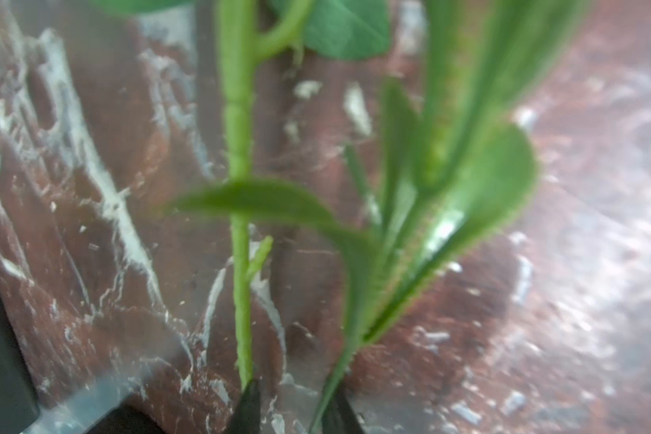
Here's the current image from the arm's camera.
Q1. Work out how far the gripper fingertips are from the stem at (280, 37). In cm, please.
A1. 10.1 cm

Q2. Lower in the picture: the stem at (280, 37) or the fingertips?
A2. the fingertips

